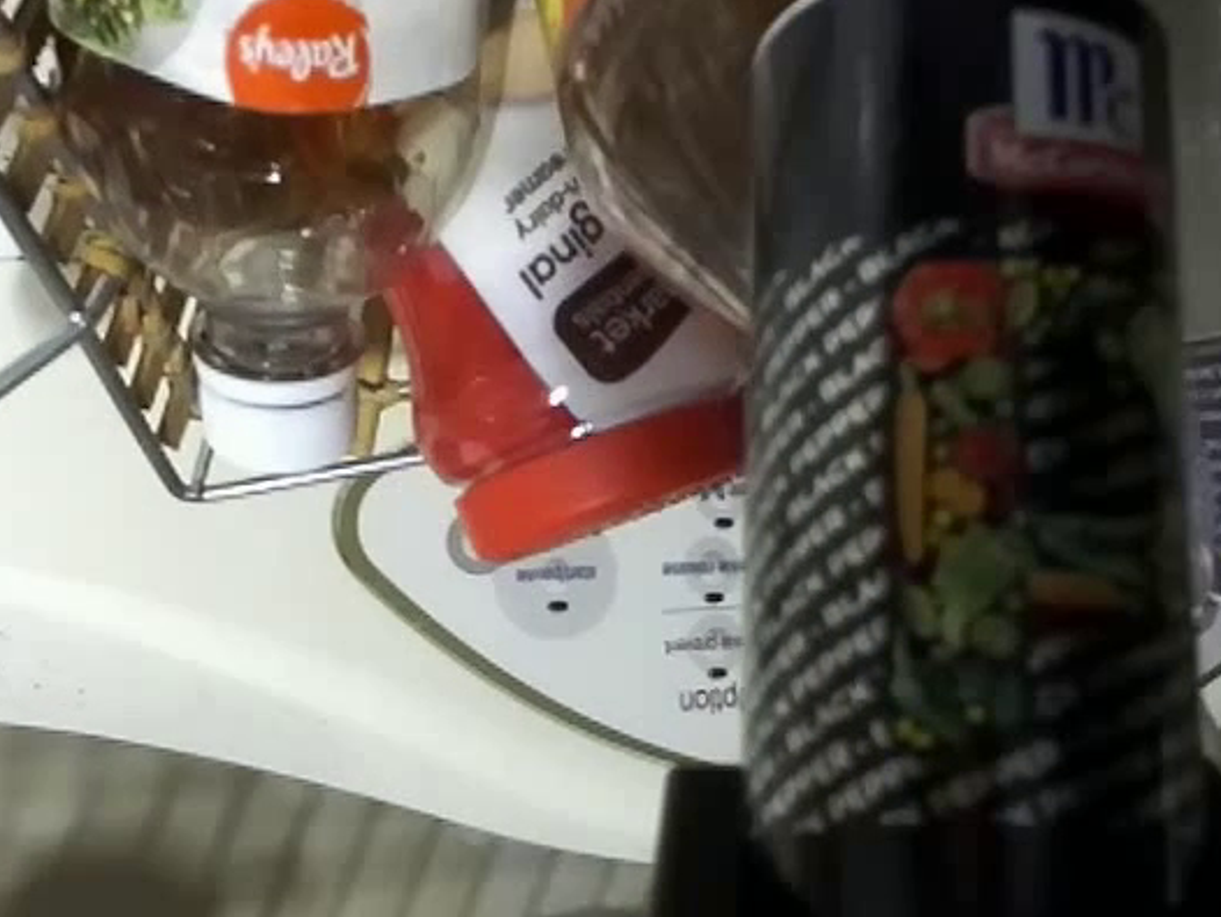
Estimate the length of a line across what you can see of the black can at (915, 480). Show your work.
Real size: about 3.6 cm
Edge pixels: (751, 489), (1176, 466)
Size in pixels = sqrt((1176 - 751)^2 + (489 - 466)^2) = 426 px
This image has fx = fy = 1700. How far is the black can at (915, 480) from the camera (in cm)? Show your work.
Distance from the camera = focal length * real size / size in pixels = 1700 * 3.6 / 426 = 14.4 cm
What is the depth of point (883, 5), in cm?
15.1
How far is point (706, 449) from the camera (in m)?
0.326
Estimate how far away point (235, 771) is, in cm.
77.6
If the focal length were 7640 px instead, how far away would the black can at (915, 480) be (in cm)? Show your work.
Distance from the camera = focal length * real size / size in pixels = 7640 * 3.6 / 426 = 64.6 cm
